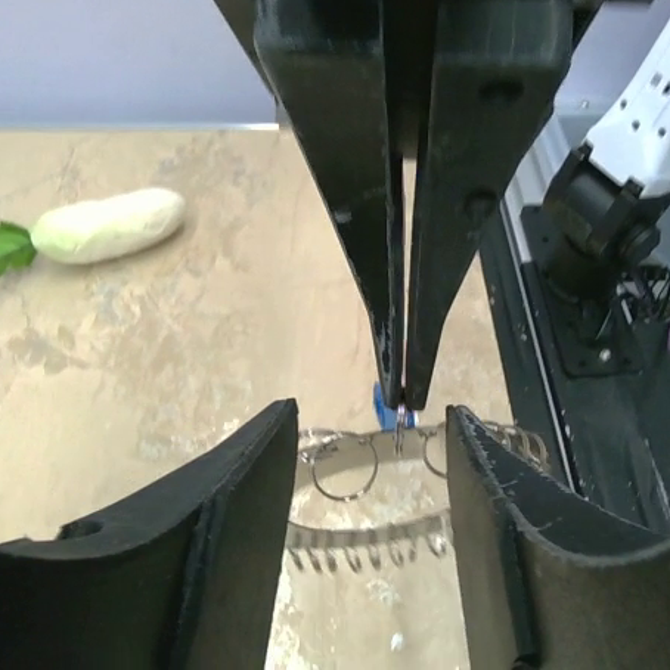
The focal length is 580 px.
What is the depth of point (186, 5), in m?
0.58
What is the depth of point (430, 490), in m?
0.43
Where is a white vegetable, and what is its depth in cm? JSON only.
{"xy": [89, 230], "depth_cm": 49.2}
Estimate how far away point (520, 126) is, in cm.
10.9
